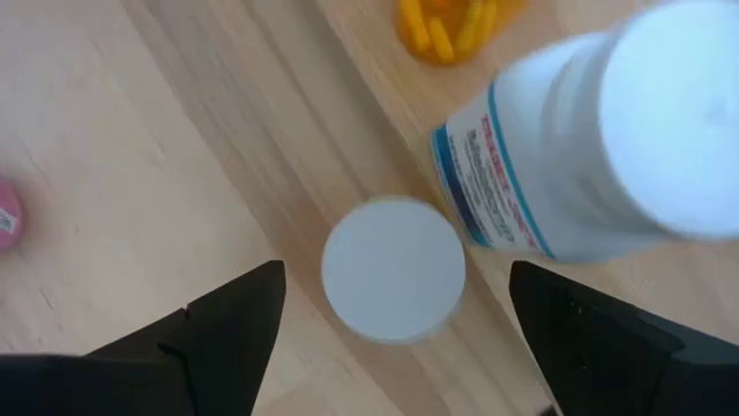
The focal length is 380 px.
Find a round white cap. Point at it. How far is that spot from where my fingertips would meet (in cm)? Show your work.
Where the fingertips would meet: pixel (403, 274), depth ~ 10.9 cm
Round white cap: pixel (394, 254), depth ~ 11.4 cm
Ahead = object depth - fingertip depth = 11.4 - 10.9 = 0.5 cm
Right of the fingertips ~ -0.2 cm
Down from the fingertips ~ -0.5 cm
Straight-line distance = sqrt(ahead**2 + right**2 + down**2) = sqrt(0.5**2 + (-0.2)**2 + (-0.5)**2) = 0.7 cm
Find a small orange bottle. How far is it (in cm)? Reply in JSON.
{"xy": [447, 28], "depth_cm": 13.3}
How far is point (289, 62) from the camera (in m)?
0.177
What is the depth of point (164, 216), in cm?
17.0
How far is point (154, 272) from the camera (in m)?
0.169
